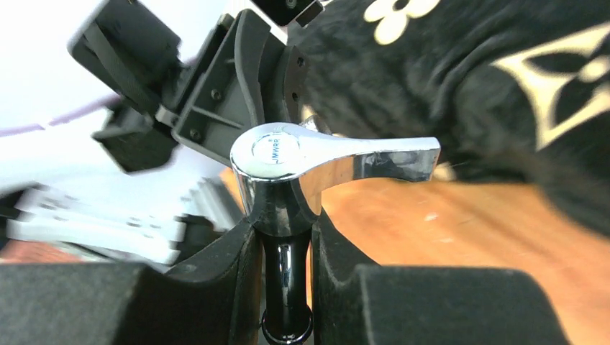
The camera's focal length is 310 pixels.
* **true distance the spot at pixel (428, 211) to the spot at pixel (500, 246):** 101 mm
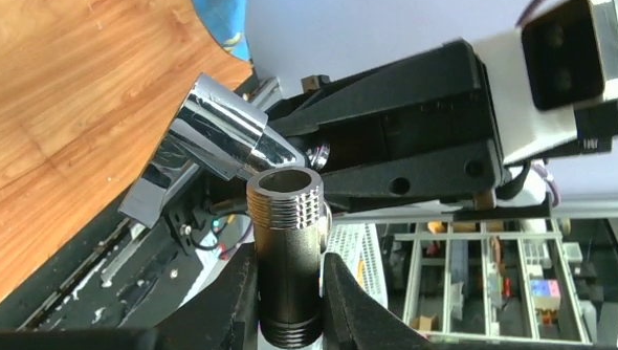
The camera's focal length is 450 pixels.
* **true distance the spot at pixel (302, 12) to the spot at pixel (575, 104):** 623 mm
